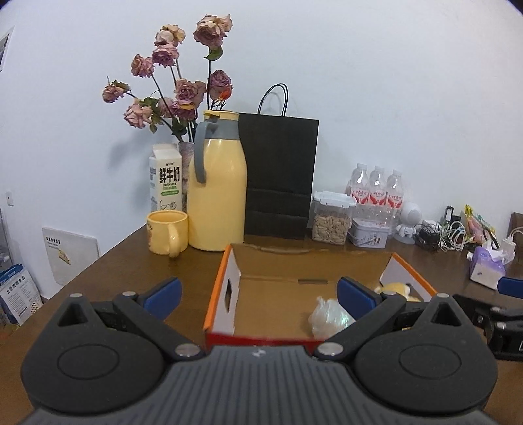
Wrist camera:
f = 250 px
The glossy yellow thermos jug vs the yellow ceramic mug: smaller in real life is the yellow ceramic mug.
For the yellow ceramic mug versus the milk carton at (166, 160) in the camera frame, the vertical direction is down.
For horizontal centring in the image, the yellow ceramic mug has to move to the right.
